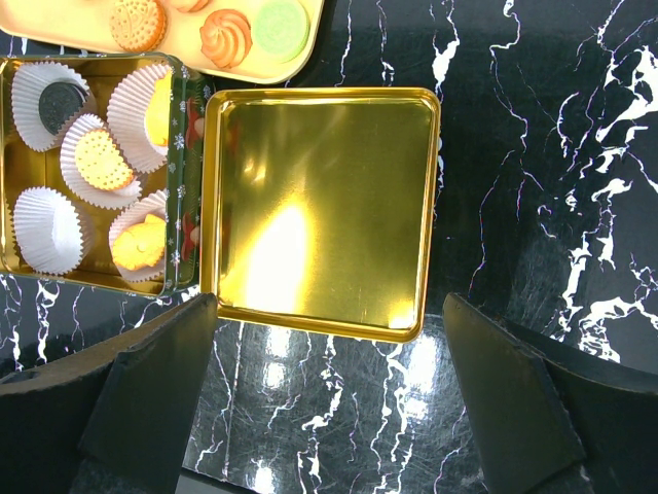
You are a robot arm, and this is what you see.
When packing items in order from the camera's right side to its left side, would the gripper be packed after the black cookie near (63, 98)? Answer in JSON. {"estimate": "no"}
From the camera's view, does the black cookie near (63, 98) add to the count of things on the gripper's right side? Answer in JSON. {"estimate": "no"}
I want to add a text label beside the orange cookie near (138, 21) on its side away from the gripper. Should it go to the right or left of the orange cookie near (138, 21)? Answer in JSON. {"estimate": "left"}
